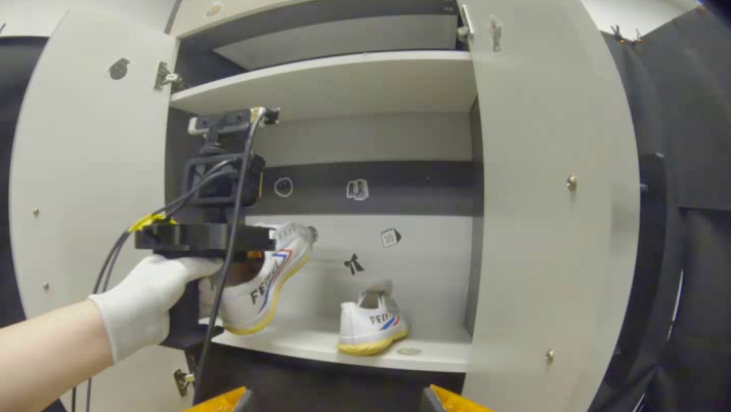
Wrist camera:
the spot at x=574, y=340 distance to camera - 11.9 cm
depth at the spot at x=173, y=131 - 48.2 cm
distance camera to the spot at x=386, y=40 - 61.0 cm
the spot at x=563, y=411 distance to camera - 10.5 cm
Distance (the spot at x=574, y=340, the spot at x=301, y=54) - 74.9 cm
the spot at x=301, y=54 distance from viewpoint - 66.2 cm
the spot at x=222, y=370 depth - 52.5 cm
